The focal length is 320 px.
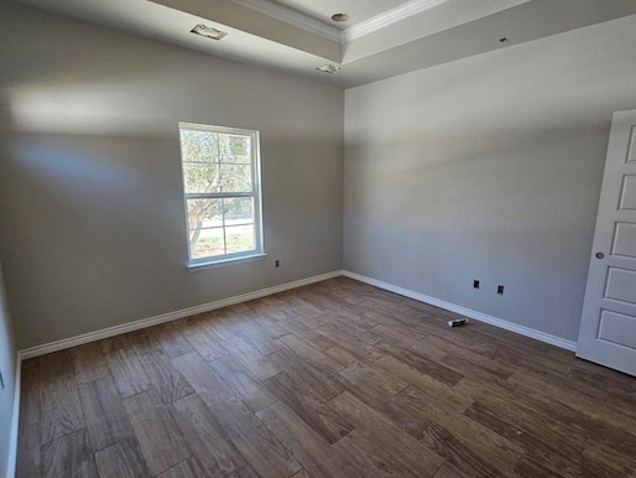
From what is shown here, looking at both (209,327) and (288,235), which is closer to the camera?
(209,327)

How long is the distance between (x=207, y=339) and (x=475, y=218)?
293 centimetres

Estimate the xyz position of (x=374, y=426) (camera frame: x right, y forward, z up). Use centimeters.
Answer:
(36, 198, -116)

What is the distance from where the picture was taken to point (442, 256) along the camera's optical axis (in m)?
3.62

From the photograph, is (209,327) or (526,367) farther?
(209,327)

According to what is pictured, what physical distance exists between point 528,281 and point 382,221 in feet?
6.22

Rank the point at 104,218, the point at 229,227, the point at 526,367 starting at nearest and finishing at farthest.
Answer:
the point at 526,367 → the point at 104,218 → the point at 229,227

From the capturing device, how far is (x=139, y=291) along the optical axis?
330cm

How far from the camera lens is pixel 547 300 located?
2.81m

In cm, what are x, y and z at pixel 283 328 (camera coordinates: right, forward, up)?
(-32, 328, -90)

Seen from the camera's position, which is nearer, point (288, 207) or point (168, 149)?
point (168, 149)

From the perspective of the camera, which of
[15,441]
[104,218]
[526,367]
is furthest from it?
[104,218]

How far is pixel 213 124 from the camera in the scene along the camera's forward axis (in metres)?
3.49

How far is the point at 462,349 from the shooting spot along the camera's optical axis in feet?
9.14

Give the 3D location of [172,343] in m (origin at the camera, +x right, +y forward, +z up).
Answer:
(-1.29, 3.05, -0.94)

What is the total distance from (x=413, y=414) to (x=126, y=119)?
132 inches

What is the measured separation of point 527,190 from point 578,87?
2.97 ft

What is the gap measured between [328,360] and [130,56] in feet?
10.3

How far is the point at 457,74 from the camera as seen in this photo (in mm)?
3218

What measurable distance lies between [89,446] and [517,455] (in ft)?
7.93

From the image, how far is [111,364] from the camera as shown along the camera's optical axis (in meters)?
2.75

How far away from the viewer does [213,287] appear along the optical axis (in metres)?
3.78

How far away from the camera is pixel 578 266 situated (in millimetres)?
2597
